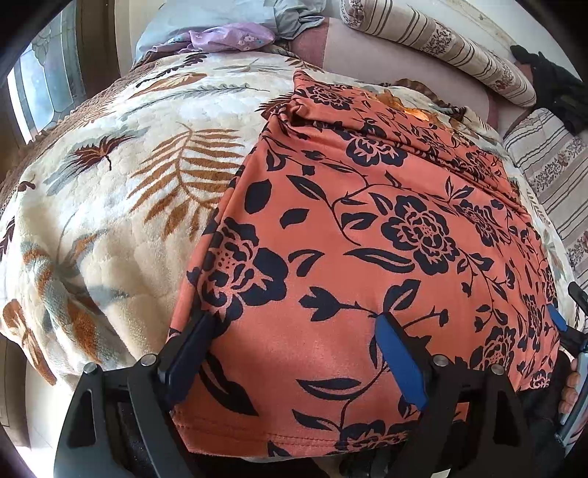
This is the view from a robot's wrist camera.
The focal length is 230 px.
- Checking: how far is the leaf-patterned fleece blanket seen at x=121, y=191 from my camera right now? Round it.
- 14 centimetres
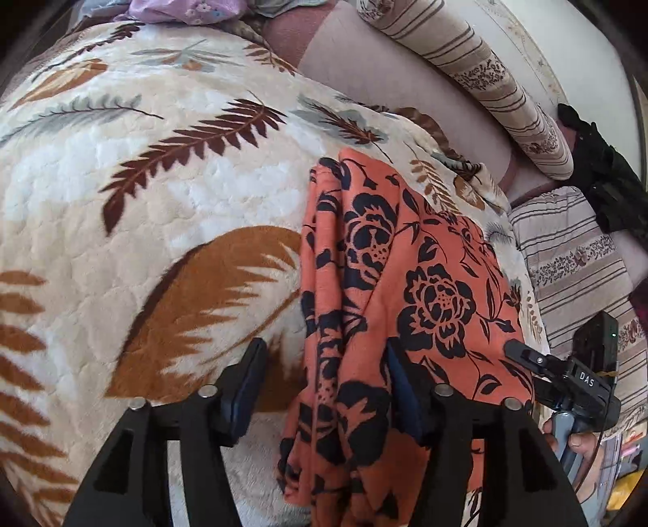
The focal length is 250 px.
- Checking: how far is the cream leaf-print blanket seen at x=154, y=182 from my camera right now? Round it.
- 13 centimetres
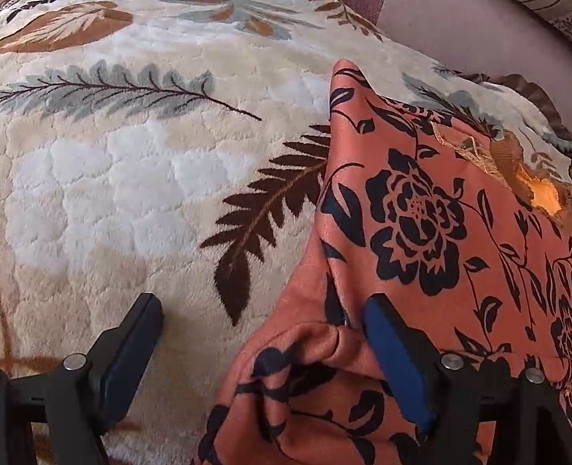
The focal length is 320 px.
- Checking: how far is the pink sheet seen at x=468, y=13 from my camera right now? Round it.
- 34 centimetres
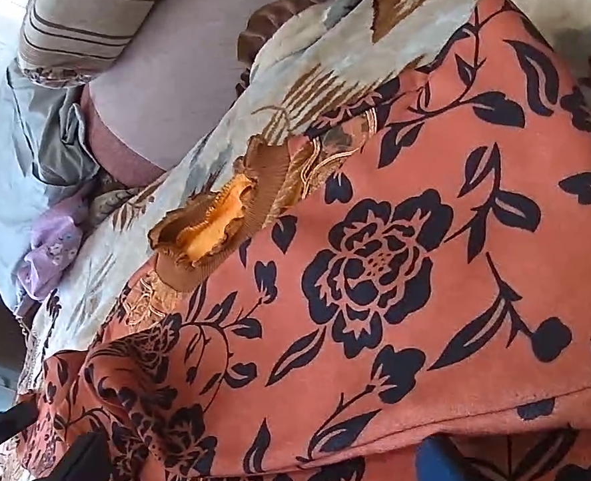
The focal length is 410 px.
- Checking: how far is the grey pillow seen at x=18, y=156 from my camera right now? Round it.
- 64 centimetres
